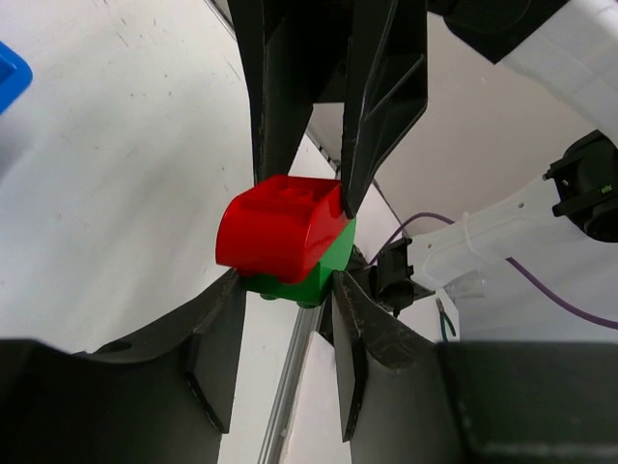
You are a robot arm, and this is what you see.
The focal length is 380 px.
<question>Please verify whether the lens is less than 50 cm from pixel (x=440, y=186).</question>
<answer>no</answer>
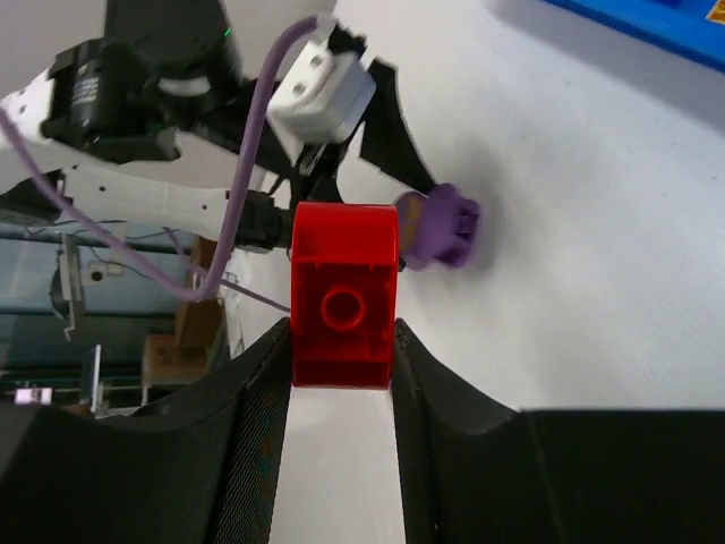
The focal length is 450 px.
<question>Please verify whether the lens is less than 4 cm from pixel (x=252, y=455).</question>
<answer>no</answer>
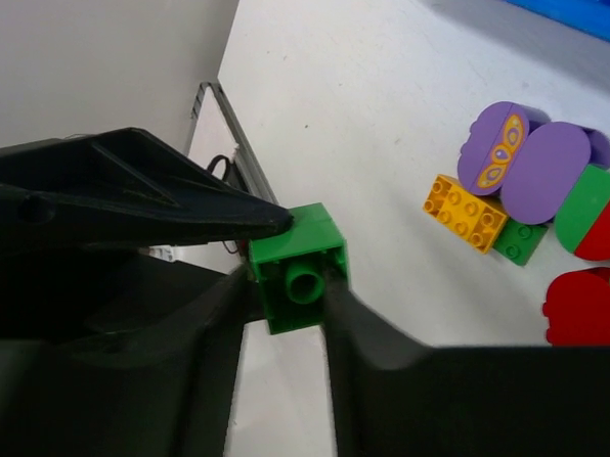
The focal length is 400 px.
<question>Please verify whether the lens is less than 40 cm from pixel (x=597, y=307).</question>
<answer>yes</answer>
